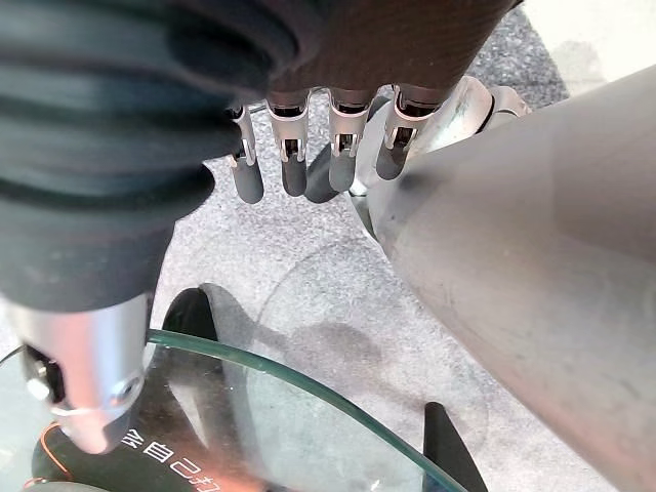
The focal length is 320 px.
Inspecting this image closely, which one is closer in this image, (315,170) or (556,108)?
(556,108)

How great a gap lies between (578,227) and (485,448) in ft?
3.18

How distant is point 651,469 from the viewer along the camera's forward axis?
1.88 inches

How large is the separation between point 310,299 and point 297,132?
56.2cm

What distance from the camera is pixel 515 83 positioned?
49.9 cm

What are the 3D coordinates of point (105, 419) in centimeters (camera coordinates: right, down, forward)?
(-4.0, 3.0, 6.2)

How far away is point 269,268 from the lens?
0.65 metres

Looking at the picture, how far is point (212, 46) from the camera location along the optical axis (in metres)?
0.04

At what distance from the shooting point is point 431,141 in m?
0.22

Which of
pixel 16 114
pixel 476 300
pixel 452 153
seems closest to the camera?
pixel 16 114

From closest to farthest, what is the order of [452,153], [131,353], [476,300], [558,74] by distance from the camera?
1. [131,353]
2. [476,300]
3. [452,153]
4. [558,74]

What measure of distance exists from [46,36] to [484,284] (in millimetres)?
88

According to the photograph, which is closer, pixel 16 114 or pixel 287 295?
pixel 16 114

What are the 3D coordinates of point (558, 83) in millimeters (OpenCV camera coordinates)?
(376, -277, 498)

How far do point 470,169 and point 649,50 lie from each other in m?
0.66

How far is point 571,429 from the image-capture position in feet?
0.20

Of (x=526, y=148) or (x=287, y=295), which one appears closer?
(x=526, y=148)

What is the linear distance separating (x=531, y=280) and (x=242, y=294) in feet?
2.14

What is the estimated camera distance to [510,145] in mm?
85

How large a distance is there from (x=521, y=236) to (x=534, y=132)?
0.03 metres

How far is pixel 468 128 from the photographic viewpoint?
21.0cm

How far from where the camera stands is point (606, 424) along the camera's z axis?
2.09 inches

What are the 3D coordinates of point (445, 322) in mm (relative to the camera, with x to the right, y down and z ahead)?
(41, 18, 101)
